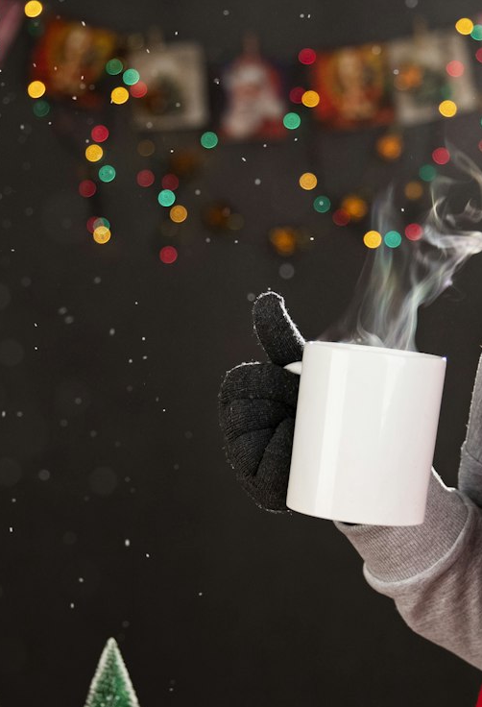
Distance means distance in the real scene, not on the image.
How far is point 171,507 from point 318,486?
1.19 m

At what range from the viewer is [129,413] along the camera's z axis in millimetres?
1999

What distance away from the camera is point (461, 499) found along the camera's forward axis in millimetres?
989

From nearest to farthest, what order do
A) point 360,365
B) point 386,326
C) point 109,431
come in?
point 360,365 → point 386,326 → point 109,431

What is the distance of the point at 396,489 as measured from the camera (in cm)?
83

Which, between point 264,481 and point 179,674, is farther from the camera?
point 179,674

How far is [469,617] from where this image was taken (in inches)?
39.7

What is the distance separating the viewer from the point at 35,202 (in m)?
2.01

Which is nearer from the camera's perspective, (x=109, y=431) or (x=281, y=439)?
(x=281, y=439)

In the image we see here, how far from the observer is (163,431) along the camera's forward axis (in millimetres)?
1996

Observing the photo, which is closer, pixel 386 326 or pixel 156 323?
pixel 386 326

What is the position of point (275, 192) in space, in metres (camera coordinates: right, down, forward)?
(0.06, -0.26, 2.01)

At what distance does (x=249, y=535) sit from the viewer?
6.58ft

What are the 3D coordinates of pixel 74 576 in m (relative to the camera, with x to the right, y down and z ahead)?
(-0.28, 0.37, 2.01)

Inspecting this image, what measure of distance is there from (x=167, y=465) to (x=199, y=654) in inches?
12.9

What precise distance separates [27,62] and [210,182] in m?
0.35

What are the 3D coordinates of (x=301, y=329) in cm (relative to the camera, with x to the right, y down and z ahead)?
(10, -4, 196)

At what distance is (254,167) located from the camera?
2018 mm

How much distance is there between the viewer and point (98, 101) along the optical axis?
79.4 inches

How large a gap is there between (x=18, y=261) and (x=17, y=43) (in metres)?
0.35

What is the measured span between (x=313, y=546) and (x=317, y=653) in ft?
0.61

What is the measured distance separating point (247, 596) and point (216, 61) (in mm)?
880

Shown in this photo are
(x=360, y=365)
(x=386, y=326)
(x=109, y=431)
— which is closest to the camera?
(x=360, y=365)
